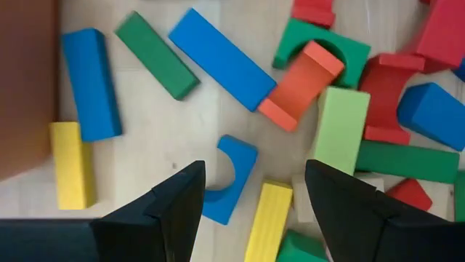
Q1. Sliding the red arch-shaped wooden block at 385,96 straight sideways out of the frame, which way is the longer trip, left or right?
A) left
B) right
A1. A

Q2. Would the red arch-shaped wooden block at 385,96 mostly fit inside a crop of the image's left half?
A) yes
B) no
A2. B

